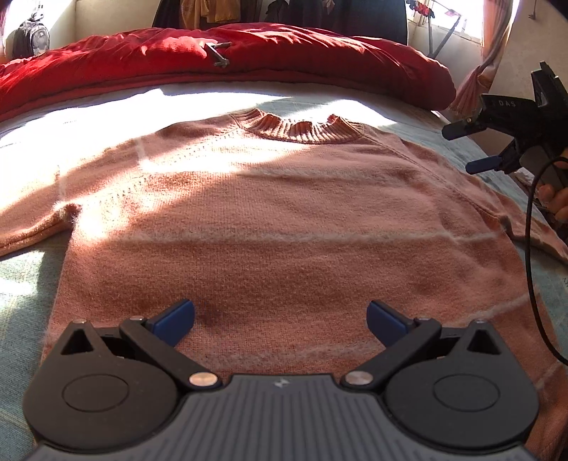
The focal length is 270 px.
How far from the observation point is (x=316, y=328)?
154 millimetres

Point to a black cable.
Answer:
(527, 248)

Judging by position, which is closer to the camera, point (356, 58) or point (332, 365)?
point (332, 365)

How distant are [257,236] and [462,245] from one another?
0.672ft

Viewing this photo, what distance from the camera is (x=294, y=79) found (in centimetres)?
57.9

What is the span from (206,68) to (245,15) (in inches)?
46.91

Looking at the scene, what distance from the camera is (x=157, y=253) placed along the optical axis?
6.79 inches

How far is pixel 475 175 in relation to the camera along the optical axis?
0.412 m

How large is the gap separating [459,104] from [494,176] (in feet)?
5.269

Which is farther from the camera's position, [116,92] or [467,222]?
[116,92]

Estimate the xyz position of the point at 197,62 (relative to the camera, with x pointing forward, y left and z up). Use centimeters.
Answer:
(50.4, 19.9, 42.2)

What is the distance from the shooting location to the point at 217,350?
136mm

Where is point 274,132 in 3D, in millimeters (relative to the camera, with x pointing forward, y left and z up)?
(332, 8, 143)

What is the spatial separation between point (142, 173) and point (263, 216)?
0.438 feet

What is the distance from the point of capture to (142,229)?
184mm

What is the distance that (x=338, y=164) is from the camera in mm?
282

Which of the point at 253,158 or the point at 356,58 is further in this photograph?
the point at 356,58

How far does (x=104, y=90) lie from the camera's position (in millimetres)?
456
